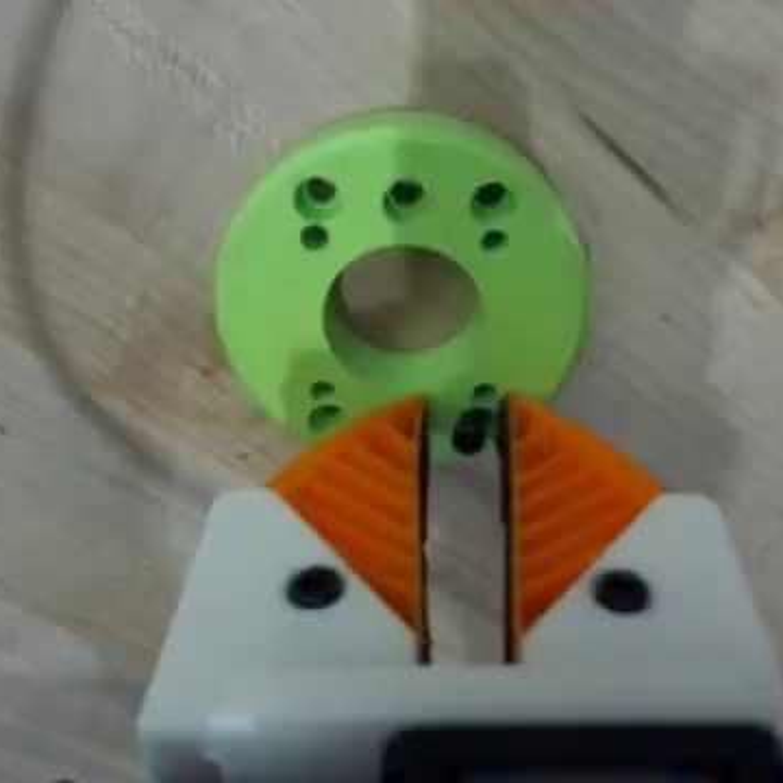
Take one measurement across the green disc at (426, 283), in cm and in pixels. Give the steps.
Real span ≈ 8.5 cm
Edge pixels: (218, 254), (586, 307)
Span in pixels = √((586 − 218)² + (307 − 254)²) = 372 px
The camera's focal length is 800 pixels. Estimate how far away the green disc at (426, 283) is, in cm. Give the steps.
Distance = focal length × real span / span in pixels = 800 × 8.5 / 372 = 18.3 cm
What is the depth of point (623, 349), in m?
0.214
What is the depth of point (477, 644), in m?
0.269
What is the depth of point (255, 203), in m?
0.171
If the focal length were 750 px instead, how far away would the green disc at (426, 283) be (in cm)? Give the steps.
Distance = focal length × real span / span in pixels = 750 × 8.5 / 372 = 17.1 cm
